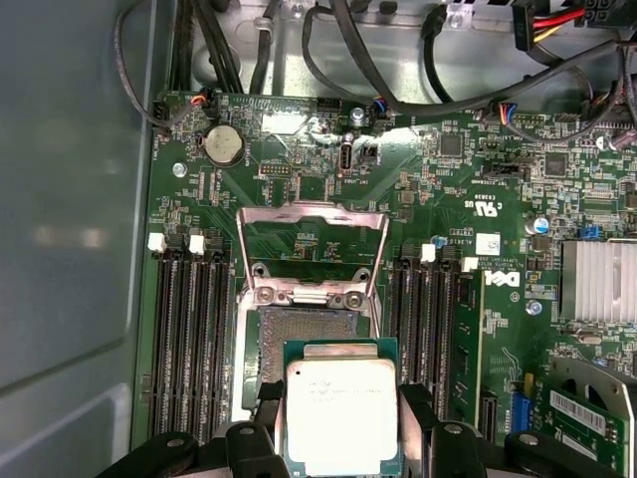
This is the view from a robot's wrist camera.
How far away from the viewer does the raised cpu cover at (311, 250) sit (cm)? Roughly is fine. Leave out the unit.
21
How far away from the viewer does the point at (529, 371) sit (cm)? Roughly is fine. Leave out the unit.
21
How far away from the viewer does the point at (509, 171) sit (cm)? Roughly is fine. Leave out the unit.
20
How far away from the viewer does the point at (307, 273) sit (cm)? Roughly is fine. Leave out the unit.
21
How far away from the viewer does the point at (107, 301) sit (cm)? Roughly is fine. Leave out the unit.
18
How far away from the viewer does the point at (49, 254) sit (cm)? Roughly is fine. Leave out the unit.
14
